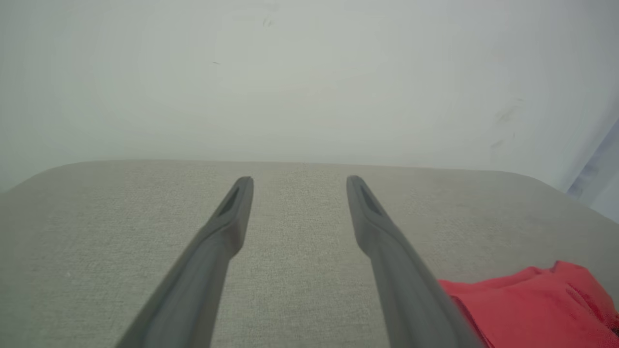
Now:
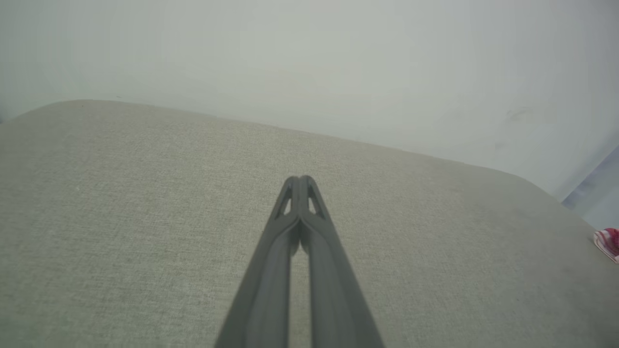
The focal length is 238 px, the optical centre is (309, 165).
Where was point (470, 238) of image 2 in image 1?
[487, 260]
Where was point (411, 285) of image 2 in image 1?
hidden
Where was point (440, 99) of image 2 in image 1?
[429, 109]
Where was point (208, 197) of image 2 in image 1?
hidden
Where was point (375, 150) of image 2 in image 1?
[373, 173]
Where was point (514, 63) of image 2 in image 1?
[497, 63]
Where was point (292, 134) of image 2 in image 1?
[287, 170]
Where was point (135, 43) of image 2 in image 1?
[119, 98]
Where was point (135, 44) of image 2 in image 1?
[119, 99]
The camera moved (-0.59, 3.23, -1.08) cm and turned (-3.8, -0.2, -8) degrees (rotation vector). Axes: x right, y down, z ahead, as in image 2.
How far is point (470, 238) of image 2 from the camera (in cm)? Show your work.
Match in image 1: (487, 260)
Lens distortion: too large to triangulate
Depth by eye: about 30.3 cm
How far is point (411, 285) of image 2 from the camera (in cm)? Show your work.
Match in image 1: hidden, so can't triangulate
Depth by eye: about 22.8 cm
